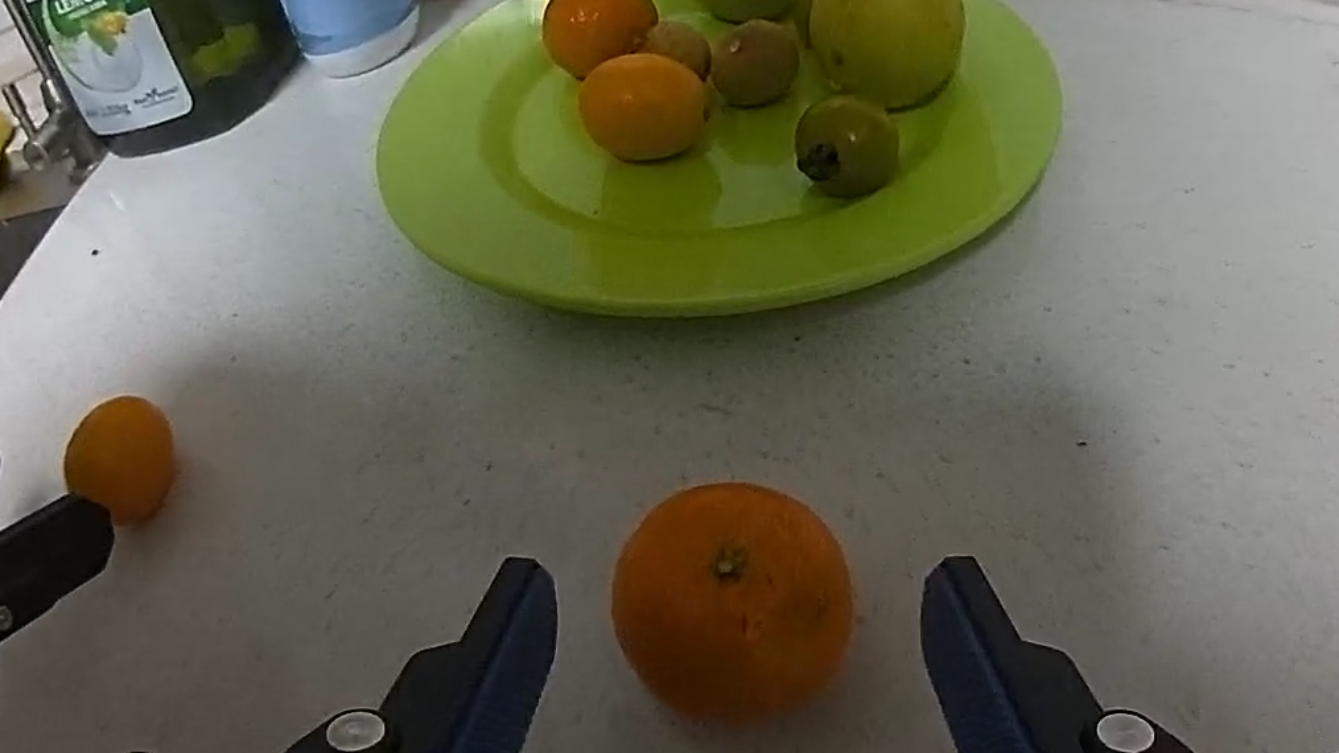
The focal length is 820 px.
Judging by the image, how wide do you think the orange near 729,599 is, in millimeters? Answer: roughly 40 millimeters
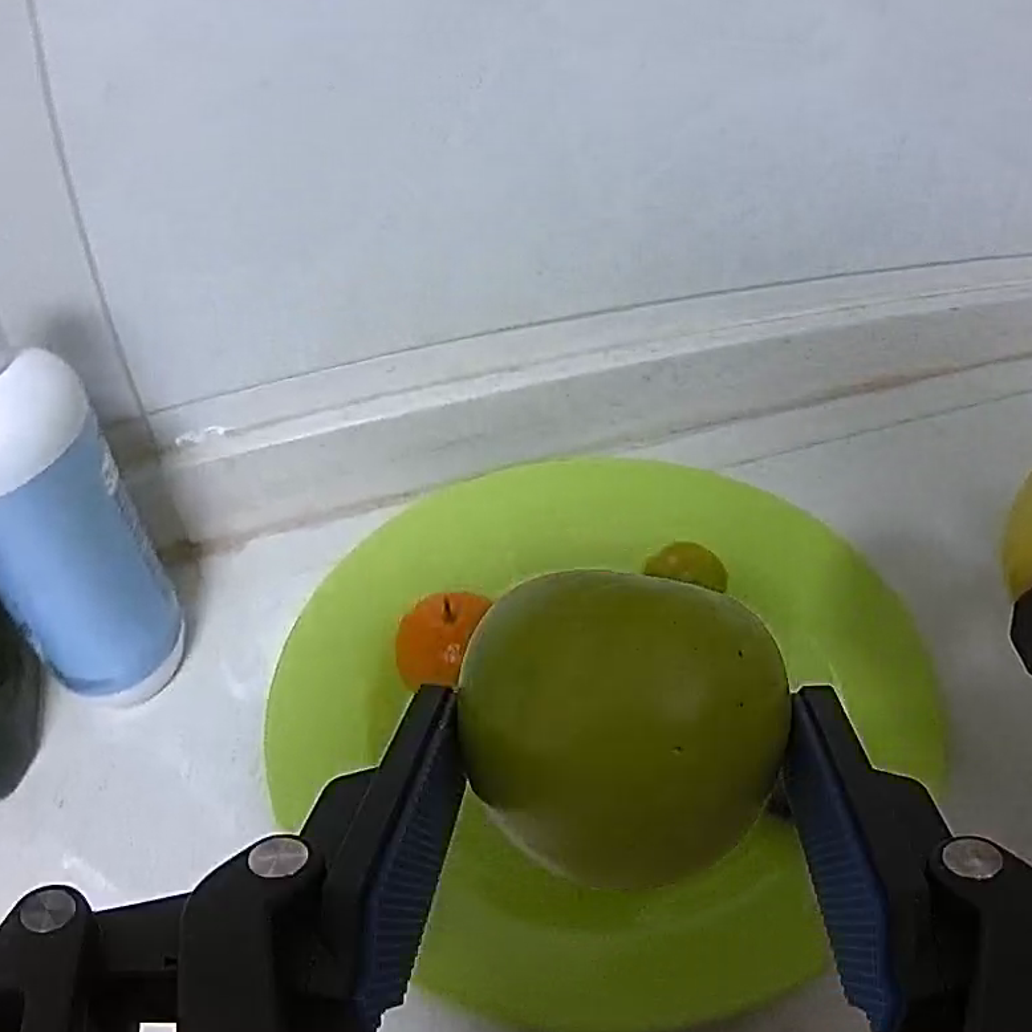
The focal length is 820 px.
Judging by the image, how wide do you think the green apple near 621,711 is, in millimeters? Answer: roughly 44 millimeters
